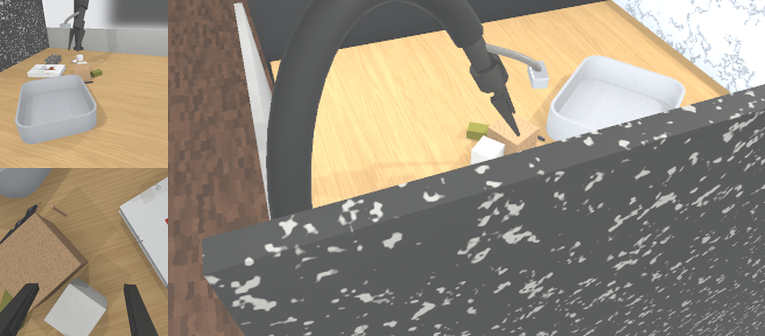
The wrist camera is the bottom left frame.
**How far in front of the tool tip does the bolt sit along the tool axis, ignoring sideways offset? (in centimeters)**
17

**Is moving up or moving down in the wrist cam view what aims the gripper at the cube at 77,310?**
down

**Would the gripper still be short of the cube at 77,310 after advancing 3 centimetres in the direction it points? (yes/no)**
yes

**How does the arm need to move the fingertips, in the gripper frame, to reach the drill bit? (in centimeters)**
11 to the left; 0 up; 16 forward

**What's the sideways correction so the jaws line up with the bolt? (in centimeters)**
5 to the left

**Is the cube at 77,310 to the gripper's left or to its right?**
left

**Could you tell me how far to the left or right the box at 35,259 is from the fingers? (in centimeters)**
6 to the left

